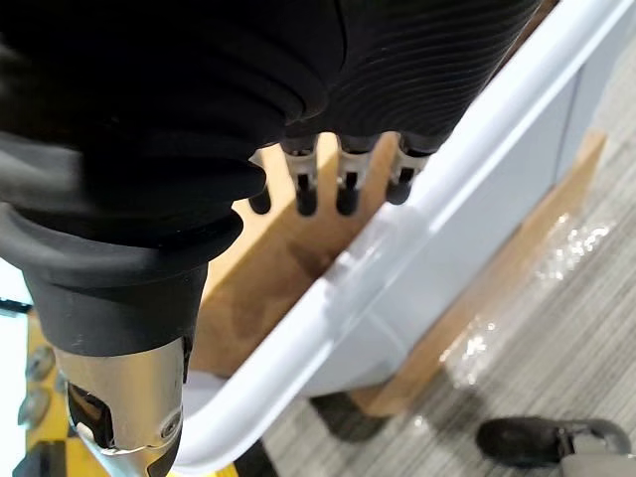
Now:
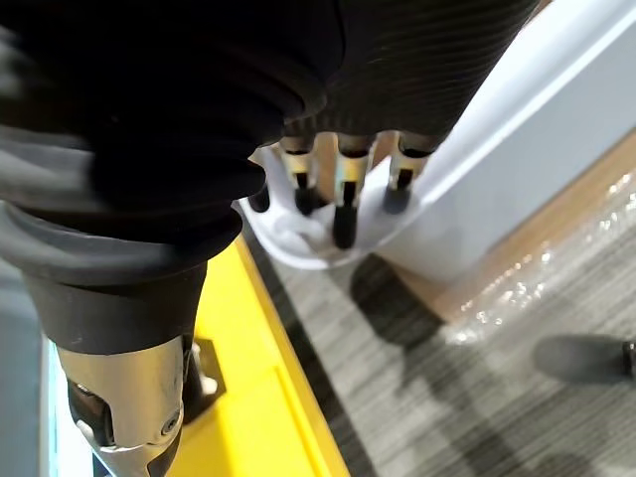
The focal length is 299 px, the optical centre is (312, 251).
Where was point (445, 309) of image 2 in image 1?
[389, 403]
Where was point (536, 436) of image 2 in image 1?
out of view
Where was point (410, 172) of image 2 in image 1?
on the gripper
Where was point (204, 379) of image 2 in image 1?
out of view
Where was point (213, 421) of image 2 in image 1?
out of view
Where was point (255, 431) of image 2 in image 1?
out of view
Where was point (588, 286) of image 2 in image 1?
[514, 365]
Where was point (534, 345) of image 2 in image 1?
[477, 431]
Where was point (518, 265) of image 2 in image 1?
[450, 348]
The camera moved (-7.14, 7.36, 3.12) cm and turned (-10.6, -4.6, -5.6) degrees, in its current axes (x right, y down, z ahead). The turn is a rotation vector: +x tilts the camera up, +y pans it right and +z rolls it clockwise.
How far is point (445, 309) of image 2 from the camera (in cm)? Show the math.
Match in image 1: (389, 403)
Lens distortion: small
Without the rotation = (389, 403) rotated by (10.6, 4.6, 5.6) degrees = (396, 348)
Shift in x = 396 - 445 = -49 px
Pixels from centre = 396 - 312 = 84 px
Depth = (focal length * move right - pixels from centre * move ahead) / shift = (299 * (-7.14) - 84 * 3.12) / (-49) = (-2134.86 - 262.08) / (-49) = -2396.94 / (-49) = 48.9 cm
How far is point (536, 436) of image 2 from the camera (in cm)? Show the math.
Match in image 1: out of view, so can't triangulate
Estimated depth ~ 44.1 cm
